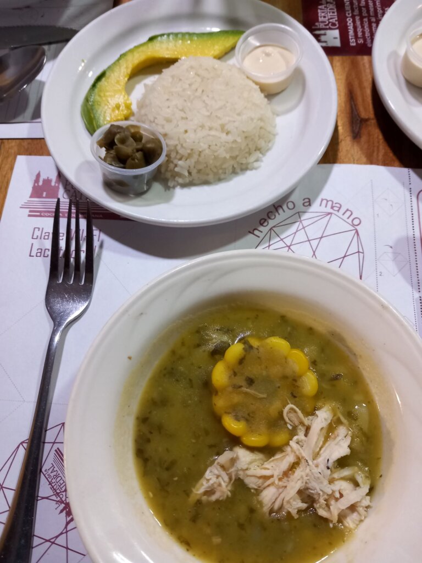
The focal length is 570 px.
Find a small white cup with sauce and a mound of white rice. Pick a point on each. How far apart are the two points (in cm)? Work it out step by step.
Small white cup with sauce: pixel (270, 55), depth ≈ 46.2 cm
Mound of white rice: pixel (207, 120), depth ≈ 42.9 cm
Gap in the image plane ≈ 8.0 cm
Depth gap = 46.2 − 42.9 = 3.3 cm
Total distance = √(gap in the image plane² + depth gap²) = √(8.0² + 3.3²) = 8.7 cm
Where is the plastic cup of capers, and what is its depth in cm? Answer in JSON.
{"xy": [127, 155], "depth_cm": 39.7}
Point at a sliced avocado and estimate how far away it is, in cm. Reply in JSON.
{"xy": [142, 56], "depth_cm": 46.0}
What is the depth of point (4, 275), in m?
0.40
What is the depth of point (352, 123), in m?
0.45
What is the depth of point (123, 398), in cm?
34.5
